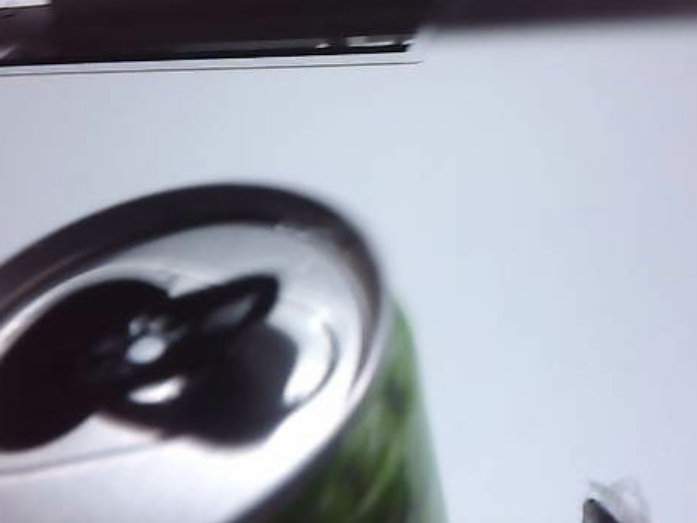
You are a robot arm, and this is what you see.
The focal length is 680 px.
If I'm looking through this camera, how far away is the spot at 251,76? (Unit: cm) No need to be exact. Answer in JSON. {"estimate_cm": 48}
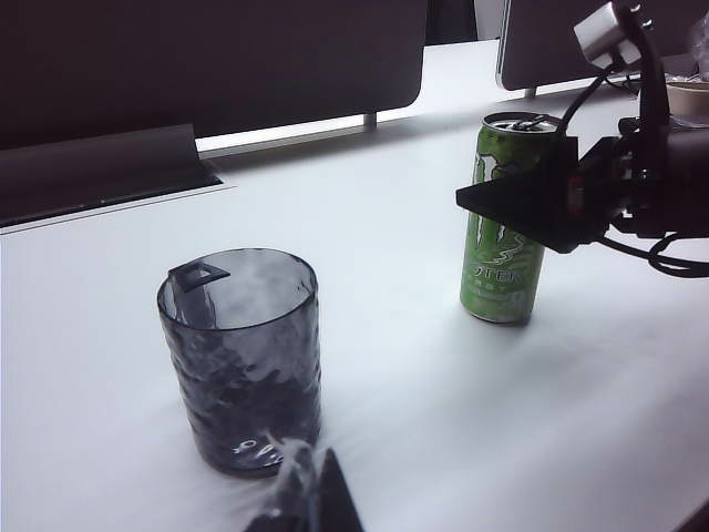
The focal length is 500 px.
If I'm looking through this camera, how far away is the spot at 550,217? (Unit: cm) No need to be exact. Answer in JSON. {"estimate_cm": 29}
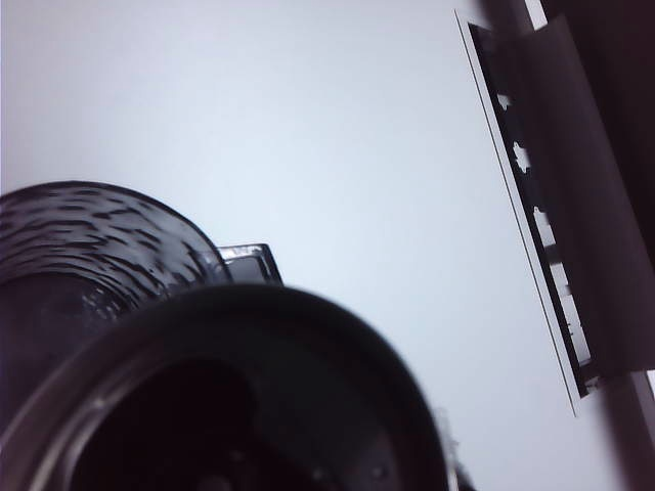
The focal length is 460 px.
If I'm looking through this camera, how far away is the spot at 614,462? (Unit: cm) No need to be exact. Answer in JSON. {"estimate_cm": 41}
